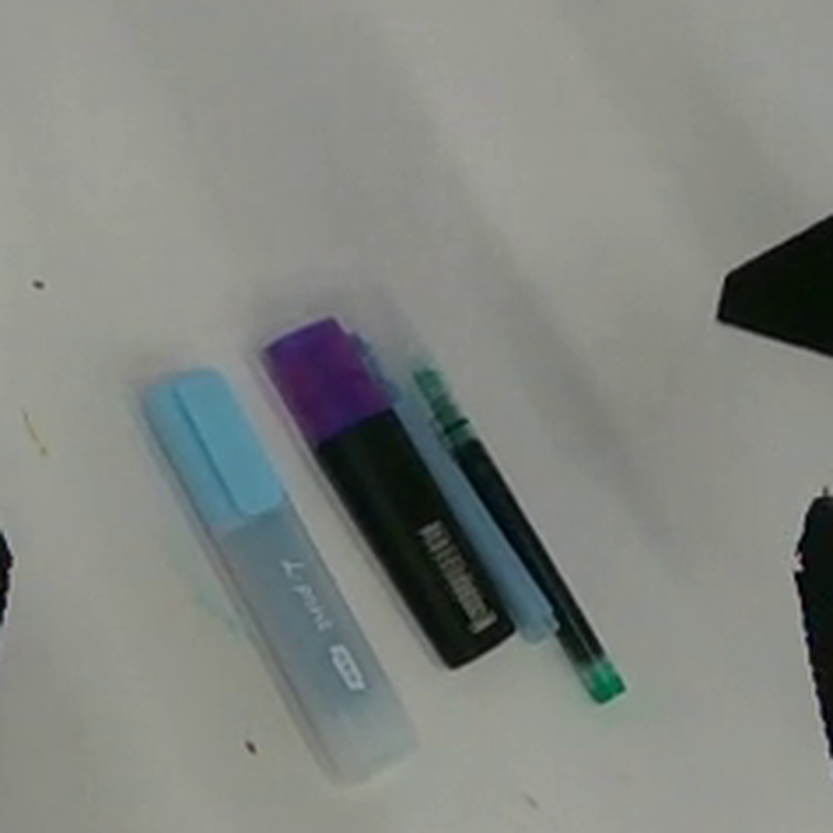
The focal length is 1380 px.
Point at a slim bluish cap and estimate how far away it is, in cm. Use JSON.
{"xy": [215, 446], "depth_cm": 36.3}
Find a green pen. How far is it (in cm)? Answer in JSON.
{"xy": [470, 453], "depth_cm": 41.0}
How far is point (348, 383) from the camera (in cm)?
39.3
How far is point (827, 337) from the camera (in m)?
0.306
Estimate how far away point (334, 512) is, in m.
0.389
